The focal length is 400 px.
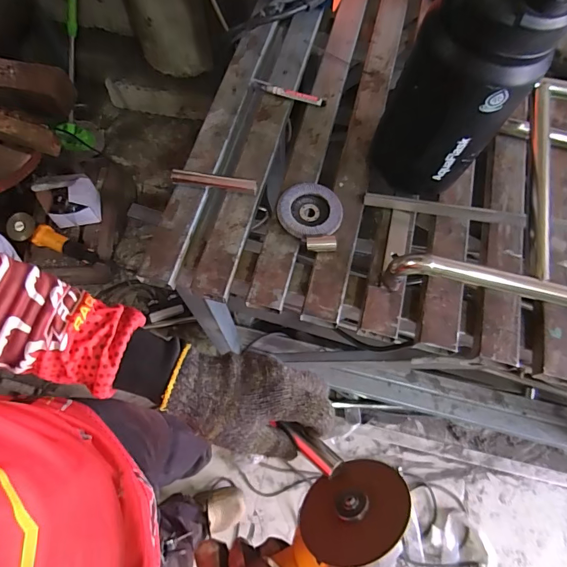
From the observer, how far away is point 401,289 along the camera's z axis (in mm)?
526

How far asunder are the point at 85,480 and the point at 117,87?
1.559m

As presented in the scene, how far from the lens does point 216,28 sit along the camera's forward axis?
1268 millimetres

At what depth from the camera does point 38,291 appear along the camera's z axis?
33.3cm

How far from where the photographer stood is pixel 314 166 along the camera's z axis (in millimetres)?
601

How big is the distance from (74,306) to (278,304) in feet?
0.814

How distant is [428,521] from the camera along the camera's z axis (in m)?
1.129

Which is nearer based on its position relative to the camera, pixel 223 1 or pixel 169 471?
pixel 169 471

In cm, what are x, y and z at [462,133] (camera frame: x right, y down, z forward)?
(20.6, -17.2, 46.4)

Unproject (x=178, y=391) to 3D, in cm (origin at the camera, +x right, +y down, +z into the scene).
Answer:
(-8.9, 9.2, 34.3)

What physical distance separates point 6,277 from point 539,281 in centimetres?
52.5

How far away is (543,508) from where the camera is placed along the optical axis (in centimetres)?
114.4

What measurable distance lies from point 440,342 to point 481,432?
0.890 meters

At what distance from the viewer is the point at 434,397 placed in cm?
110.0

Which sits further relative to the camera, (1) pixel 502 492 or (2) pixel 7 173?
(1) pixel 502 492

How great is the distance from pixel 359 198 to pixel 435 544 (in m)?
1.029

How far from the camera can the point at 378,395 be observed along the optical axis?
1126 millimetres

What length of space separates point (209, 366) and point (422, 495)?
3.490 feet

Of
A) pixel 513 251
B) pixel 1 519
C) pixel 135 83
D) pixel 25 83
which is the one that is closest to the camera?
pixel 1 519

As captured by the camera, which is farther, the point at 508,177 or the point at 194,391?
the point at 508,177

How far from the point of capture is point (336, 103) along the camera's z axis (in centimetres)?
65.2

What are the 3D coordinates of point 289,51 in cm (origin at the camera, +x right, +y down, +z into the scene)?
(1.1, -40.4, 70.1)

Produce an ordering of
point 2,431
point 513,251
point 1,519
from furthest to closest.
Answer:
point 513,251 → point 2,431 → point 1,519
